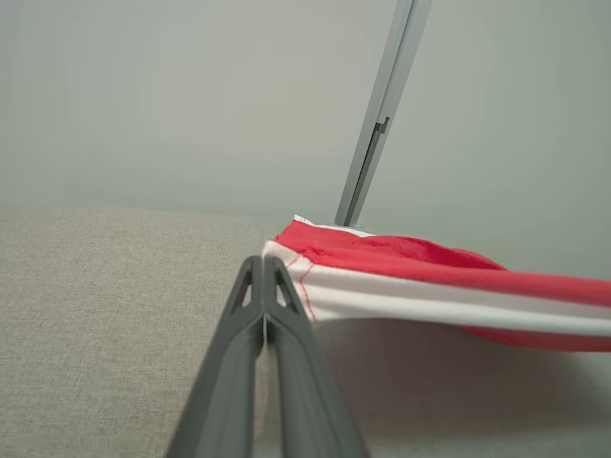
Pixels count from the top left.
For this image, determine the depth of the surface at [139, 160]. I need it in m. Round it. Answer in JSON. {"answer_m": 0.62}
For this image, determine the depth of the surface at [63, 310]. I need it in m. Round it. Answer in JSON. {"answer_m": 0.22}
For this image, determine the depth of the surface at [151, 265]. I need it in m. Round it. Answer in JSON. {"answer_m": 0.29}
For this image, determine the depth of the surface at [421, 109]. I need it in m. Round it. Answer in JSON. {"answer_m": 0.72}
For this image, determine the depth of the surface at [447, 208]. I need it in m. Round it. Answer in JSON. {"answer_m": 0.86}
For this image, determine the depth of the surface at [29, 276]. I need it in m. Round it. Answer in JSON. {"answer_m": 0.24}
